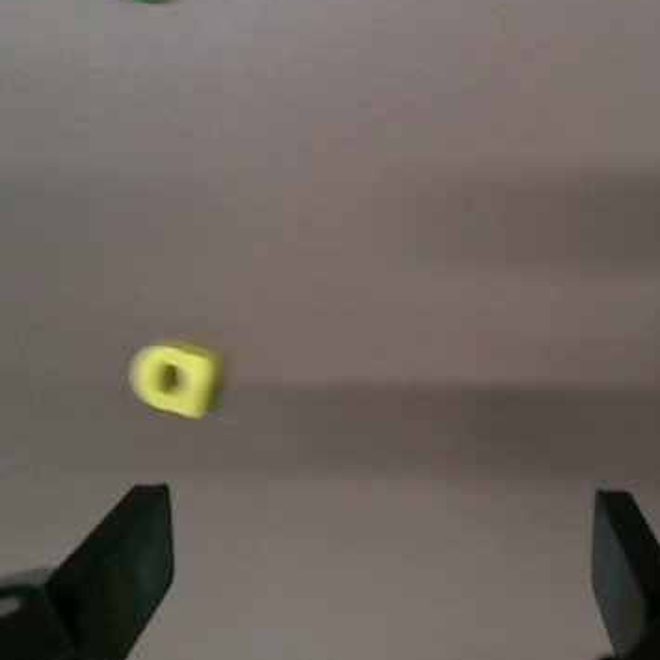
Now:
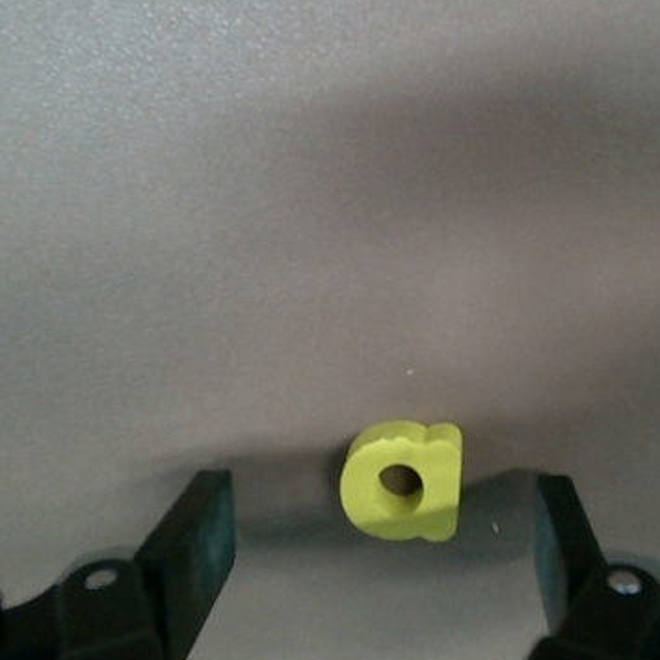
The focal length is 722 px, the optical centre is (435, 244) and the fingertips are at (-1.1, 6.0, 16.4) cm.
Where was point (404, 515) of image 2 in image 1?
[169, 395]
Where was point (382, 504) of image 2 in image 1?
[156, 385]
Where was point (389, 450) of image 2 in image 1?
[163, 354]
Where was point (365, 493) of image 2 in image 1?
[146, 376]
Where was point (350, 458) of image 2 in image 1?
[141, 353]
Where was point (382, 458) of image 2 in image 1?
[158, 358]
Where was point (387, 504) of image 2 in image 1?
[160, 386]
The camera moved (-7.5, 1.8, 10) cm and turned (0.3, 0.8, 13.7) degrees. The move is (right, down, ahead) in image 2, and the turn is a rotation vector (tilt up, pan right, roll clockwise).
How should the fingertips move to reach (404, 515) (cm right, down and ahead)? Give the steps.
Match in image 1: (169, 395)
Lens distortion: small
Without the rotation = (169, 395) rotated by (-0.3, -0.8, -13.7) degrees = (201, 460)
Disparity in x = 201 - 404 = -203 px
Pixels from centre = 201 - 435 = -234 px
Depth = (focal length · move right - pixels from centre · move ahead) / disparity = (722 · (-7.5) - (-234) · 10) / (-203) = (-5415 - (-2340)) / (-203) = -3075 / (-203) = 15.1 cm
Right of the camera = (x - centre x) · depth / focal length = (404 - 435) · 15.1 / 722 = -0.6 cm
Down from the camera = (y - centre y) · depth / focal length = (515 - 244) · 15.1 / 722 = 5.7 cm
Offset = (right, down, depth) - fingertips = (-0.6, 5.7, 15.1) - (-1.1, 6.0, 16.4) = (0.5, -0.3, -1.3) cm
Would the fingertips close on that exact spot? yes
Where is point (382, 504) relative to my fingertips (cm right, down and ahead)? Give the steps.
Match in image 1: (156, 385)
Lens distortion: small
Without the rotation = (156, 385) rotated by (-0.3, -0.8, -13.7) degrees = (186, 453)
Disparity in x = 186 - 382 = -196 px
Pixels from centre = 186 - 435 = -249 px
Depth = (focal length · move right - pixels from centre · move ahead) / disparity = (722 · (-7.5) - (-249) · 10) / (-196) = (-5415 - (-2490)) / (-196) = -2925 / (-196) = 14.9 cm
Right of the camera = (x - centre x) · depth / focal length = (382 - 435) · 14.9 / 722 = -1.1 cm
Down from the camera = (y - centre y) · depth / focal length = (504 - 244) · 14.9 / 722 = 5.4 cm
Offset = (right, down, depth) - fingertips = (-1.1, 5.4, 14.9) - (-1.1, 6.0, 16.4) = (0.0, -0.6, -1.5) cm
Would the fingertips close on that exact spot? yes
